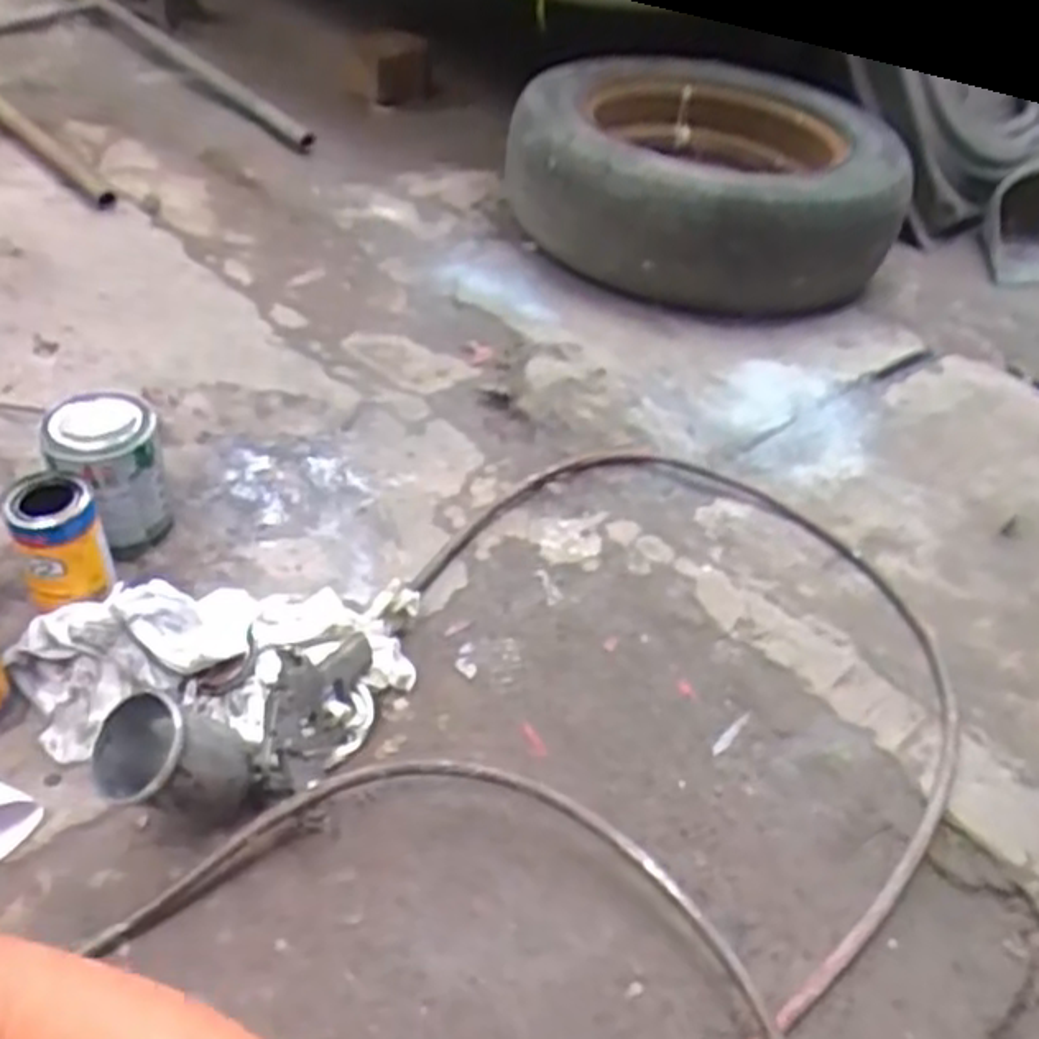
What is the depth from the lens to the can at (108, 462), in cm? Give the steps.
Opposite edges: (115, 391), (115, 557)
True size across the view ≈ 15.9 cm
Size in pixels = 557 − 391 = 166 px
Focal length ≈ 1030 px
Depth = focal length × true size ÷ size in pixels = 1030 × 15.9 ÷ 166 = 98.7 cm
